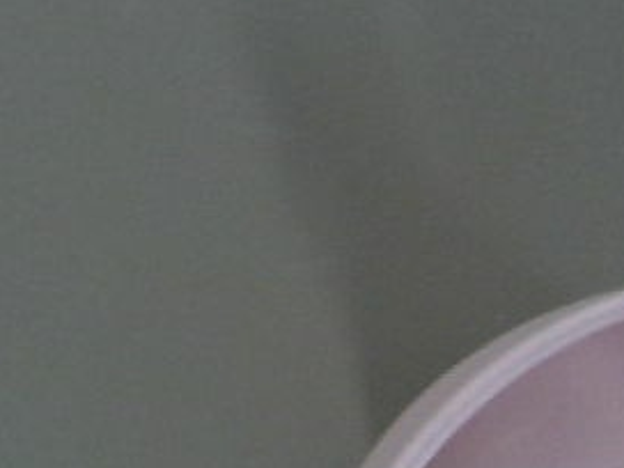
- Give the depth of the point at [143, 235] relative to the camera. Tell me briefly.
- The point at [143, 235] lies at roughly 8.0 inches from the camera.
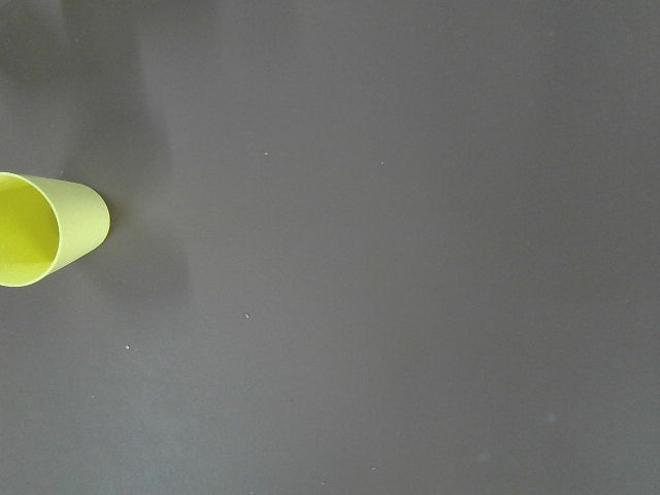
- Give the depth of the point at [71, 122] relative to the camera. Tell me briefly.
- The point at [71, 122] lies at roughly 14.7 inches from the camera.
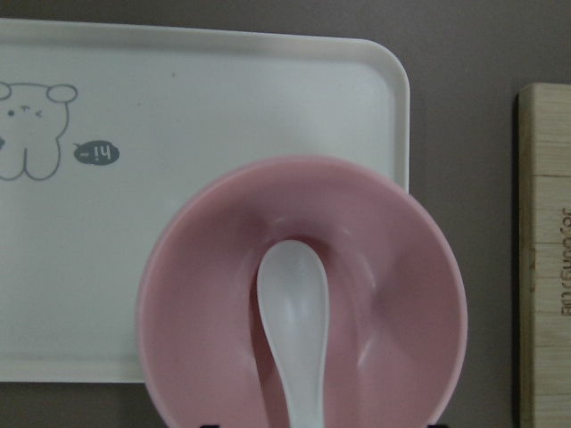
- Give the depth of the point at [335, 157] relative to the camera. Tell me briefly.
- The point at [335, 157] lies at roughly 10.8 inches from the camera.
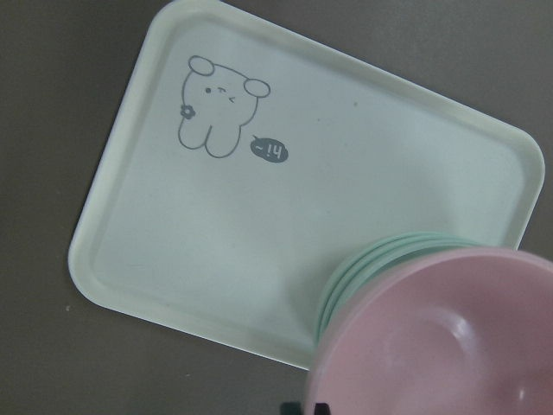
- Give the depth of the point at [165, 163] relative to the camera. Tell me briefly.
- The point at [165, 163] lies at roughly 10.9 inches from the camera.
